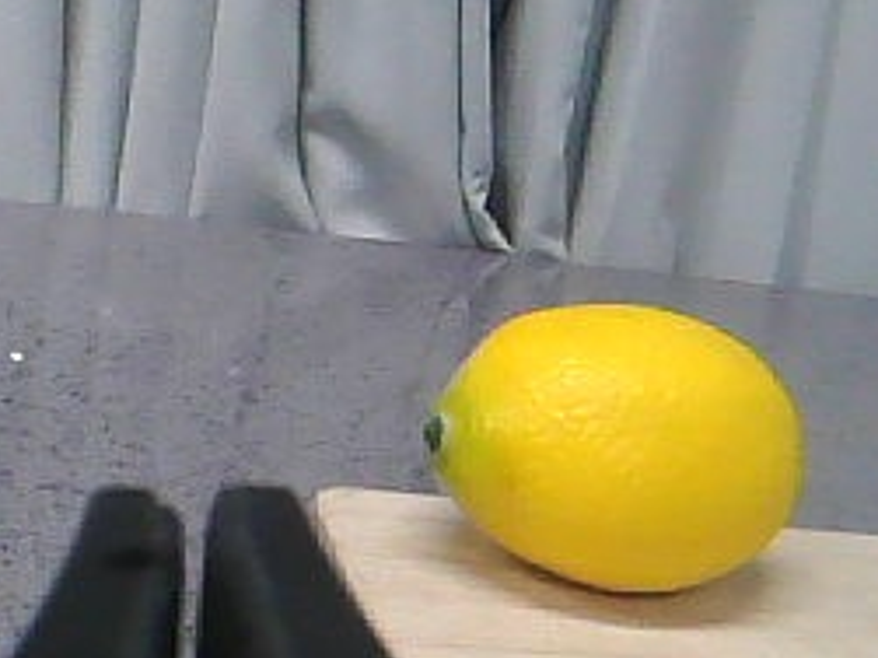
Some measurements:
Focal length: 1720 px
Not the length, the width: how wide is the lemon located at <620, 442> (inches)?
3.1 inches
